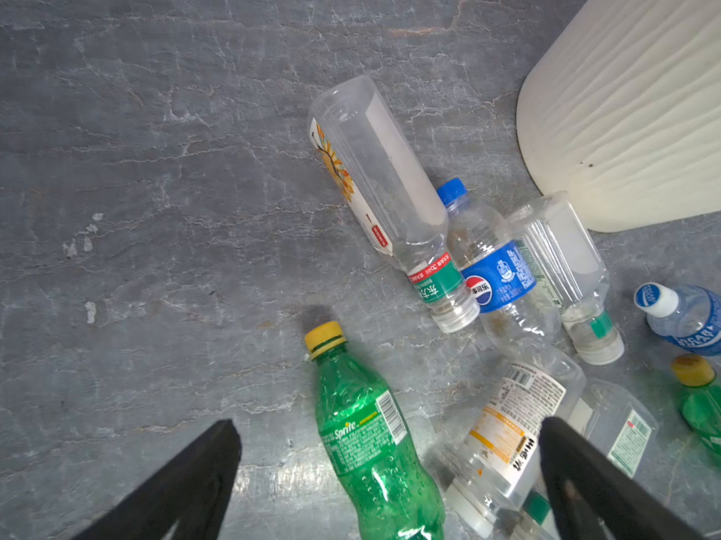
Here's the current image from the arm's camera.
Input: what is distance of the bottles seen at 380,177 to the camera
Output: about 23.4 cm
Input: How wide does the hand have to open to take the bottles seen at 380,177?
Output: about 6.5 cm
Input: Guess the length of the bottles seen at 380,177.
Output: about 20.5 cm
